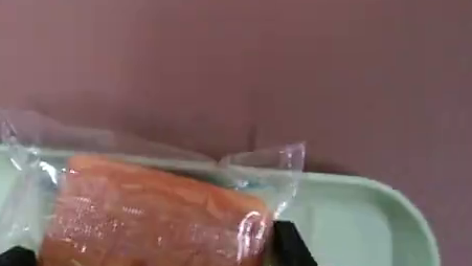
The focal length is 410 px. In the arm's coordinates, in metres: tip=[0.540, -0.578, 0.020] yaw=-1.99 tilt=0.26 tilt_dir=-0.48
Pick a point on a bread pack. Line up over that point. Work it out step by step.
Bread pack: pixel (155, 258)
Going straight down, the gripper lands at: (155, 226)
Gap right in the image ≈ 0.002 m
Gap up in the image ≈ -0.005 m
Image right, in the arm's axes = (cos(yaw), sin(yaw)) = (cos(-1.99), sin(-1.99)) = (-0.407, -0.913)
Image up, in the arm's axes = (-sin(yaw), cos(yaw)) = (0.913, -0.407)
Move = gap right × image right + gap up × image up = 0.002 × (-0.407, -0.913) + (-0.005) × (0.913, -0.407) = (-0.005, 0.000) m
Target = tip + move = (0.540, -0.578) + (-0.005, 0.000) = (0.535, -0.578) m
Distance to move = √((-0.005)² + 0.000²) = 0.005 m
Already lined up (within 0.02 m)? 0.005 < 0.02, so yes
